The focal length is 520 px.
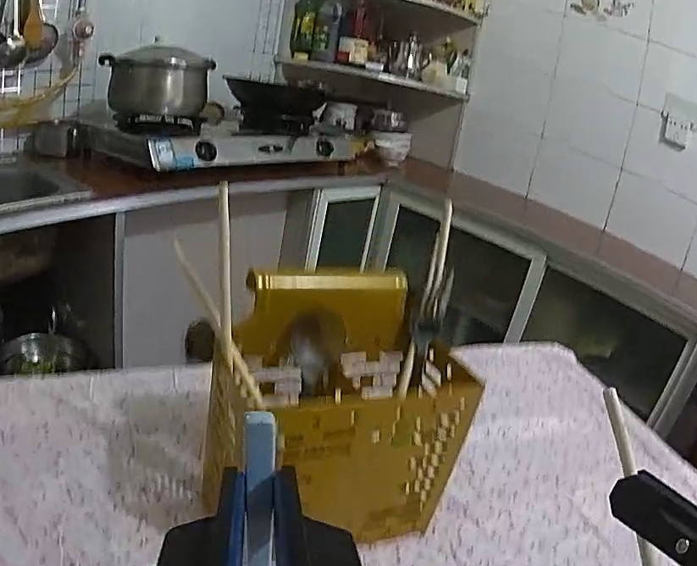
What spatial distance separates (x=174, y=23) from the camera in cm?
144.0

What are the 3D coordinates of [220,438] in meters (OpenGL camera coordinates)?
(-0.074, -0.090, -0.289)

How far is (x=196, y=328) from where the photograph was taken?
4.261 ft

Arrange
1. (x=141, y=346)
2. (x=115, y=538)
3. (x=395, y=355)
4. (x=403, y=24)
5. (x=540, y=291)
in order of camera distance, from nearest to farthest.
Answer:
(x=115, y=538) < (x=395, y=355) < (x=141, y=346) < (x=540, y=291) < (x=403, y=24)

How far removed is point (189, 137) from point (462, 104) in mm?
1269

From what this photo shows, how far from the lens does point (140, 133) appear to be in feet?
3.543

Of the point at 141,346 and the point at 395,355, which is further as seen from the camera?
the point at 141,346

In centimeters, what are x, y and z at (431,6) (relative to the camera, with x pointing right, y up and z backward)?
(33.6, 100.7, -170.6)

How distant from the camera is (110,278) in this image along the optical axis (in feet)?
3.230

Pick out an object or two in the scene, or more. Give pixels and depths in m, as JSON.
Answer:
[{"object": "yellow perforated utensil holder", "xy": [343, 468], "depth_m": 0.283}, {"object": "pot", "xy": [161, 83], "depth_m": 1.089}]

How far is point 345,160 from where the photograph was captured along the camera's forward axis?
5.415ft

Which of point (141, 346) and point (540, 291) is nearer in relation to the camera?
point (141, 346)

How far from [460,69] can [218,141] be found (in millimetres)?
1164

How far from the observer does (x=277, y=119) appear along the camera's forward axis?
1459mm

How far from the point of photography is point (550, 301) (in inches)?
55.26

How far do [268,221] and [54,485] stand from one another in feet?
3.627

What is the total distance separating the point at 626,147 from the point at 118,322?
1.712 m

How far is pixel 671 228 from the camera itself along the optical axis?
1601 mm
